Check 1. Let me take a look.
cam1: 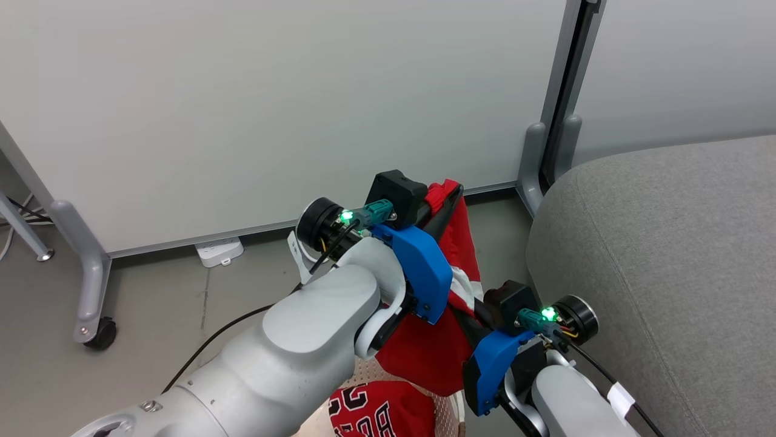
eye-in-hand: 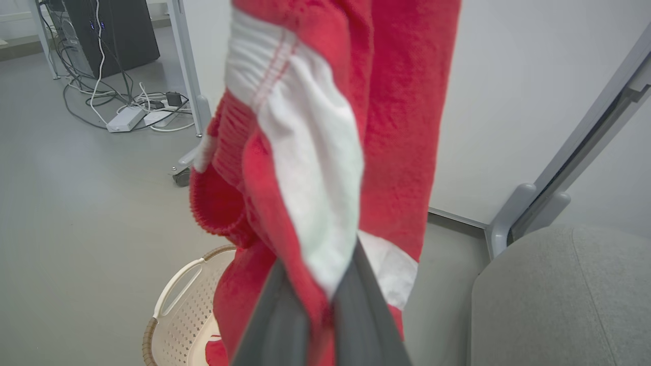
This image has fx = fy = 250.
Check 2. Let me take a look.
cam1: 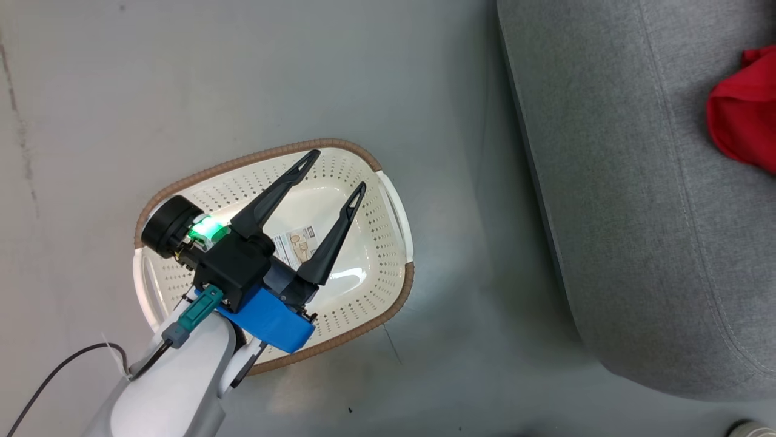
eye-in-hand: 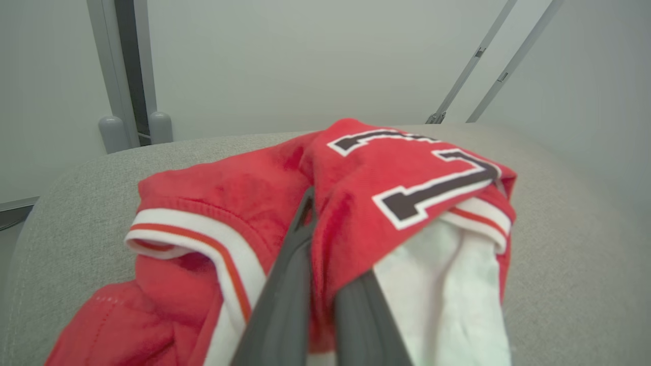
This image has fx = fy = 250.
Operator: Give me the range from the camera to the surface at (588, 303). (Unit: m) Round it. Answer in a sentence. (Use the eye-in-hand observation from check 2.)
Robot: The surface at (588, 303) lies at roughly 0.25 metres from the camera.
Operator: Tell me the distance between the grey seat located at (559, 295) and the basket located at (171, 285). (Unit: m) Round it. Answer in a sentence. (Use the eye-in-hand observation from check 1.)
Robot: The estimated distance from the basket located at (171, 285) to the grey seat located at (559, 295) is 0.55 metres.
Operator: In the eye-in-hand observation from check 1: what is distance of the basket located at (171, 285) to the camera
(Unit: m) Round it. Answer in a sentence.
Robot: From where the picture was taken, the basket located at (171, 285) is about 0.40 metres away.
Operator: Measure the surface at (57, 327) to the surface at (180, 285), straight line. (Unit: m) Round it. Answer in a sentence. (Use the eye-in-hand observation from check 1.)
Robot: The distance separating the surface at (57, 327) and the surface at (180, 285) is roughly 0.24 metres.
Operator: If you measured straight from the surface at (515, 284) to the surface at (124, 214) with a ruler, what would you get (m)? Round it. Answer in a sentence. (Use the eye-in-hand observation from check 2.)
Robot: The distance of the surface at (515, 284) from the surface at (124, 214) is about 0.37 metres.
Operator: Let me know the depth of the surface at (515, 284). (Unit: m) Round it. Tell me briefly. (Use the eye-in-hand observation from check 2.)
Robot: The surface at (515, 284) sits 0.24 metres from the camera.
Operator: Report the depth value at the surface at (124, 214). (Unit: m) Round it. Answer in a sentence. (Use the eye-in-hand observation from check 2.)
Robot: The estimated depth of the surface at (124, 214) from the camera is 0.20 metres.
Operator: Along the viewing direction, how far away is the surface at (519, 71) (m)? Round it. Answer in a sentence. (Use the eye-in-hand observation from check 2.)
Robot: The distance from the camera to the surface at (519, 71) is 0.83 metres.
